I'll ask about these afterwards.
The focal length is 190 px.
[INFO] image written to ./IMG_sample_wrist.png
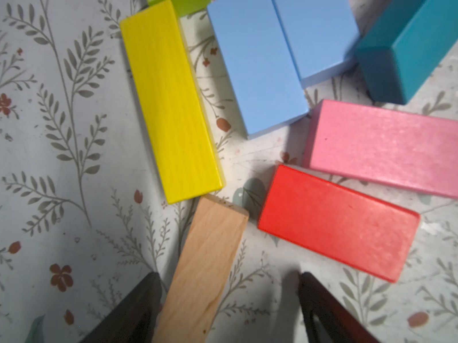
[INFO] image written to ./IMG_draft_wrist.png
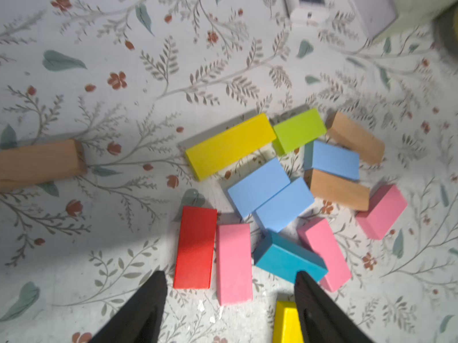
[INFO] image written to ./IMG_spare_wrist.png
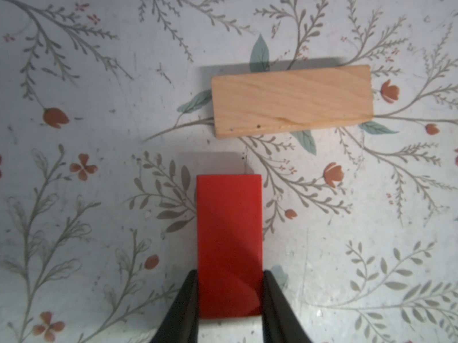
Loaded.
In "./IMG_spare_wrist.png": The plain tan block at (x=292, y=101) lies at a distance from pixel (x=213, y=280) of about 3 in.
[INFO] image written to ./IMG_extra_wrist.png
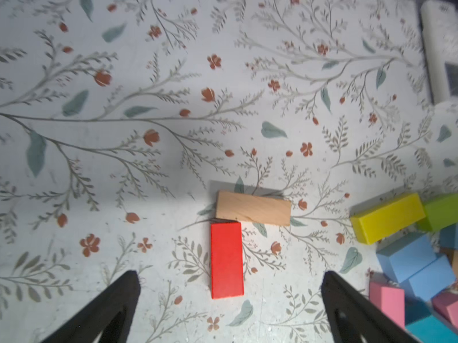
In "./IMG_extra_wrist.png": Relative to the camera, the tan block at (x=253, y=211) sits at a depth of 7 in.
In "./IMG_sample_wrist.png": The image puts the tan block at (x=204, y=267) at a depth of 4 in.
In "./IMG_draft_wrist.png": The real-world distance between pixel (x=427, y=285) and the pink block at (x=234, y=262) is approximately 10 in.
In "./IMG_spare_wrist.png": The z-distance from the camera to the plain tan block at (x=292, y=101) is 3 in.
